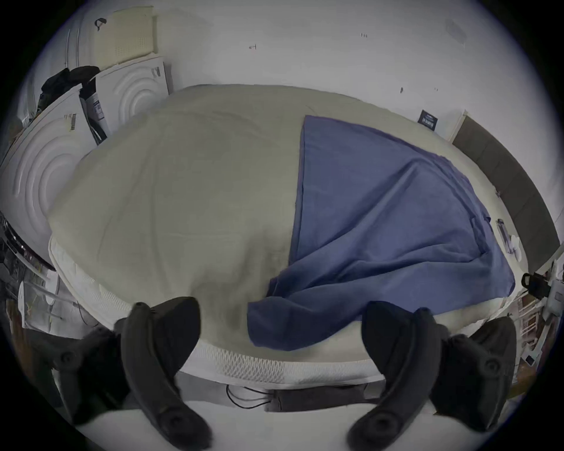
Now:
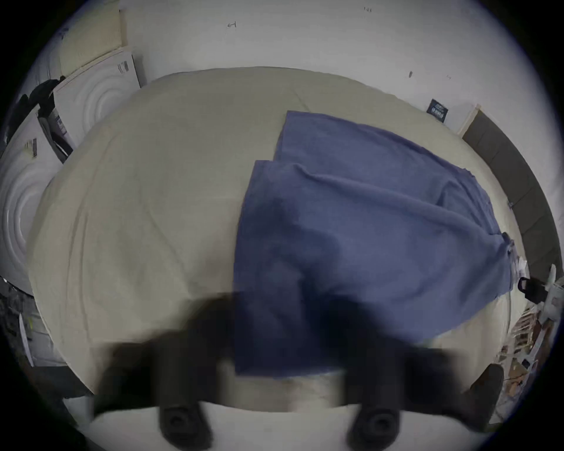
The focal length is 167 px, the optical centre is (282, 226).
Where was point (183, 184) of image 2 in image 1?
[250, 143]
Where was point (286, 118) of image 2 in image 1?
[305, 120]
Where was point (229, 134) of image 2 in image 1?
[273, 124]
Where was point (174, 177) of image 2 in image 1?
[243, 140]
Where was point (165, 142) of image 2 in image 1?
[226, 125]
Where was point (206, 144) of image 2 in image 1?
[259, 128]
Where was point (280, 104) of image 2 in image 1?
[300, 111]
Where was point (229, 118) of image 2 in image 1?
[269, 117]
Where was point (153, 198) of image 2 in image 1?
[230, 148]
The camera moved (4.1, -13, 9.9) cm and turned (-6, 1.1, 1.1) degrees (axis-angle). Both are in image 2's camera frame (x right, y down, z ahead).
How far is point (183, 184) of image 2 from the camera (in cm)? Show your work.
Match in image 1: (250, 143)
Lens distortion: too large to triangulate
Depth: about 15.4 cm
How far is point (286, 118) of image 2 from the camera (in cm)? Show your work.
Match in image 1: (305, 120)
Lens distortion: too large to triangulate
Depth: about 22.8 cm
